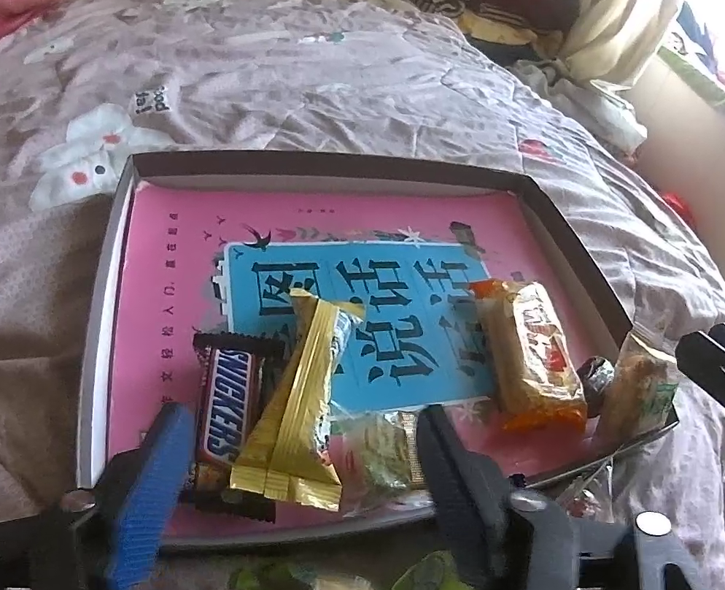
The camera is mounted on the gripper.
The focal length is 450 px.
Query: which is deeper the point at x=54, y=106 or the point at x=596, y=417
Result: The point at x=54, y=106.
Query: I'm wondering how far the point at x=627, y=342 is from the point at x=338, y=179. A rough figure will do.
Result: Around 211 millimetres.
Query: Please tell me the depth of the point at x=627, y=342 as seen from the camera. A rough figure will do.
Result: Around 195 millimetres.
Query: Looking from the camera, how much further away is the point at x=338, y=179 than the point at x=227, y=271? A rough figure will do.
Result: Around 63 millimetres.
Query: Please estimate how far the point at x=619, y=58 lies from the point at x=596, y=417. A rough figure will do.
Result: Around 1671 millimetres.
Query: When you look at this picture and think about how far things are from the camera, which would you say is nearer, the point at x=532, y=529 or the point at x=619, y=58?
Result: The point at x=532, y=529.
